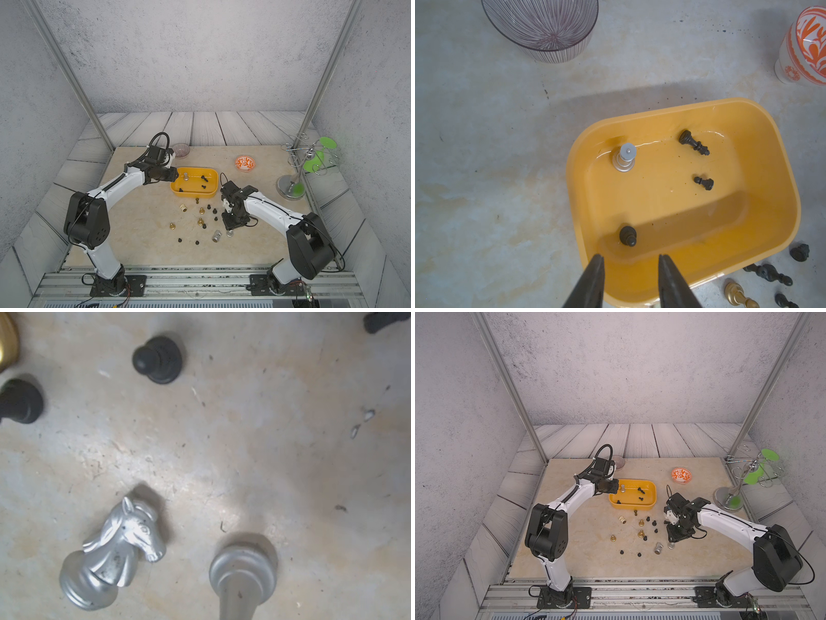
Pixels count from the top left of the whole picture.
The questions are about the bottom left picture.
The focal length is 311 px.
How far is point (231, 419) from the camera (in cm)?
12.4
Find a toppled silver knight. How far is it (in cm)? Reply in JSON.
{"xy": [116, 551], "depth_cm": 13.7}
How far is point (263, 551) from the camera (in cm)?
14.1
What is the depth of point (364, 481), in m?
0.124
